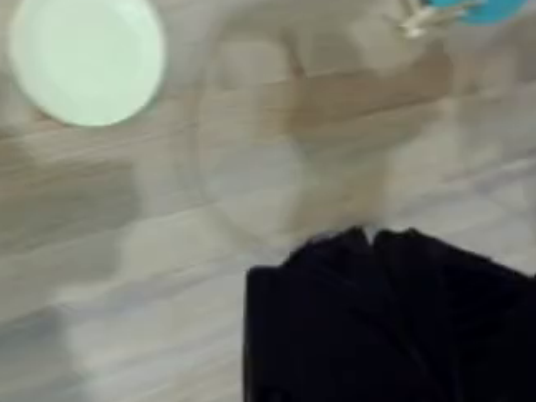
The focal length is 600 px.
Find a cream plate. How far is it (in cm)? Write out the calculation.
Location: (86, 43)
Opposite edges: (7, 47), (166, 47)
Apparent size = 166 − 7 = 159 px
Actual size ≈ 11.7 cm
Depth = focal length × actual size ÷ apparent size = 600 × 11.7 ÷ 159 = 44.2 cm
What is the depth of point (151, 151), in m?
0.481
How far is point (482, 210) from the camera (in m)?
0.680
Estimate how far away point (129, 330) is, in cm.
48.4
